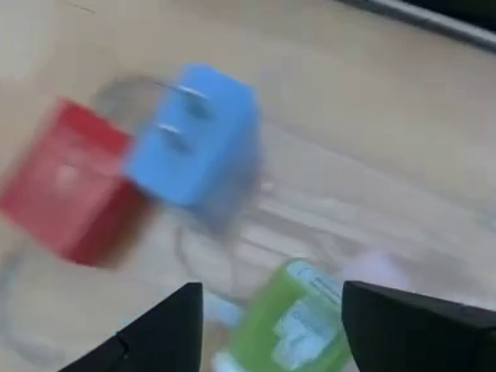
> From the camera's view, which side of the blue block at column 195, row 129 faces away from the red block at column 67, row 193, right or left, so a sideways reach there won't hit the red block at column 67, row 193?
right
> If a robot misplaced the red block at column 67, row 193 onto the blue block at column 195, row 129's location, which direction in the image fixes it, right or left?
left
